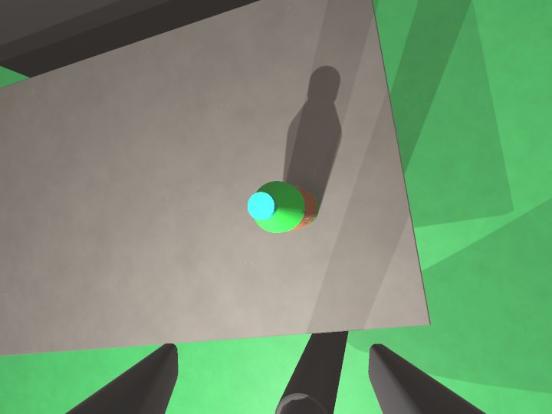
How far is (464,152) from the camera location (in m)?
1.138

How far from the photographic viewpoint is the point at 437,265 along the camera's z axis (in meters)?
1.154

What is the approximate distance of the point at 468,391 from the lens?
112.3 centimetres

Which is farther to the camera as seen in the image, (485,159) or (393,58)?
(393,58)

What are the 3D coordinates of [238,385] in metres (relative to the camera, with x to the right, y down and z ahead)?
(-0.143, 0.685, 1.331)

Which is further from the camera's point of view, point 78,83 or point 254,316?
point 78,83

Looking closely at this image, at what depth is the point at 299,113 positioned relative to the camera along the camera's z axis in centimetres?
57.3

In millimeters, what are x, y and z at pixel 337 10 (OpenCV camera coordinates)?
(99, -317, 559)

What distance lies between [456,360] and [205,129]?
1.093m

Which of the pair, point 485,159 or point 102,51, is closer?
point 102,51

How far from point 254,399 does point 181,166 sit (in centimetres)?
105.8

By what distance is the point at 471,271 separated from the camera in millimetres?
1126

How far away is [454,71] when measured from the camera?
1149mm

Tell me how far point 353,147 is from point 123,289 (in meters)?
0.493

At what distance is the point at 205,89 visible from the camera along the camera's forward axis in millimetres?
619

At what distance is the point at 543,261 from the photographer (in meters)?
1.074

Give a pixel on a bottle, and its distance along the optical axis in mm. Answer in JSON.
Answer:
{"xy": [283, 207], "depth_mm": 395}

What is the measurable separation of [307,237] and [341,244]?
0.056m
